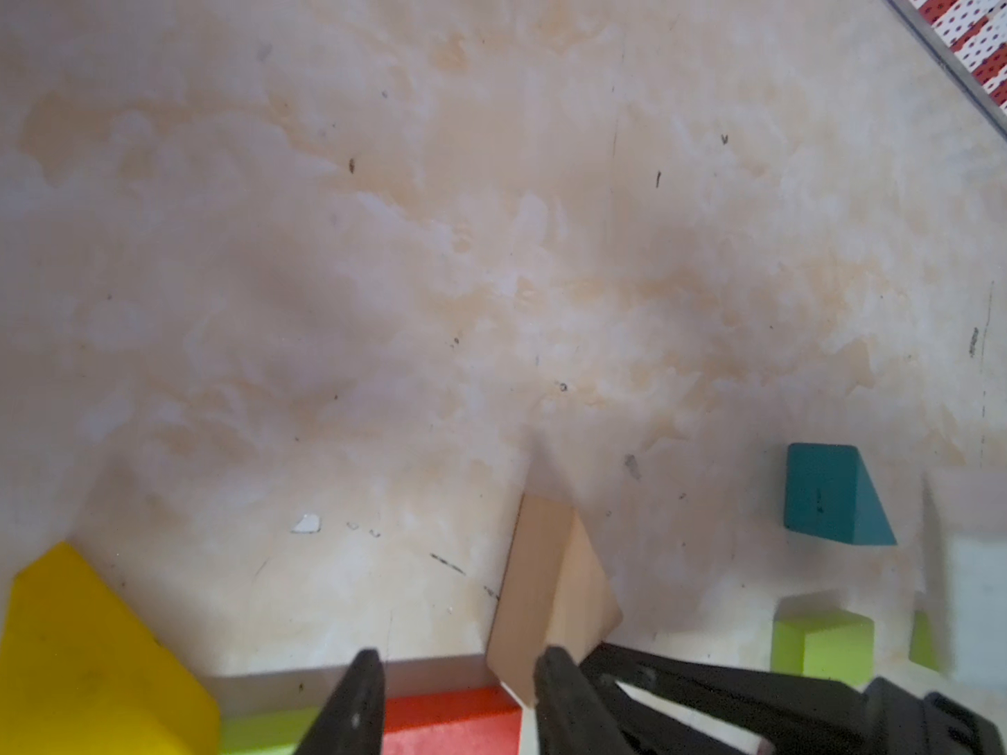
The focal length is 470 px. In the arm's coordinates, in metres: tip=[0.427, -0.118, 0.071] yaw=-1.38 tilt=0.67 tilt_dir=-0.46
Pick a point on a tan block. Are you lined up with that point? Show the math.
Tan block: at (558, 608)
Going straight down, the gripper lands at: (378, 591)
Error right in the picture ~ 0.048 m
Error up in the picture ~ -0.003 m
Picture right, in the arm's axes = (cos(yaw), sin(yaw)) = (cos(-1.38), sin(-1.38)) = (0.190, -0.982)
Picture up, in the arm's axes = (-sin(yaw), cos(yaw)) = (0.982, 0.190)
Move = error right * picture right + error up * picture up = 0.048 * (0.190, -0.982) + (-0.003) * (0.982, 0.190) = (0.006, -0.048) m
Goal = tip + move = (0.427, -0.118) + (0.006, -0.048) = (0.433, -0.166) m
Distance to move = sqrt(0.006**2 + (-0.048)**2) = 0.048 m
Lined up (within 0.02 m)? 0.048 >= 0.02, so no
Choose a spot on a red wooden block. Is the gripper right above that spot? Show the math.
Red wooden block: at (452, 735)
Going straight down, the gripper lands at: (378, 591)
Error right in the picture ~ 0.020 m
Error up in the picture ~ -0.039 m
Picture right, in the arm's axes = (cos(yaw), sin(yaw)) = (cos(-1.38), sin(-1.38)) = (0.190, -0.982)
Picture up, in the arm's axes = (-sin(yaw), cos(yaw)) = (0.982, 0.190)
Move = error right * picture right + error up * picture up = 0.020 * (0.190, -0.982) + (-0.039) * (0.982, 0.190) = (-0.034, -0.027) m
Goal = tip + move = (0.427, -0.118) + (-0.034, -0.027) = (0.393, -0.145) m
Distance to move = sqrt((-0.034)**2 + (-0.027)**2) = 0.043 m
Lined up (within 0.02 m)? 0.043 >= 0.02, so no
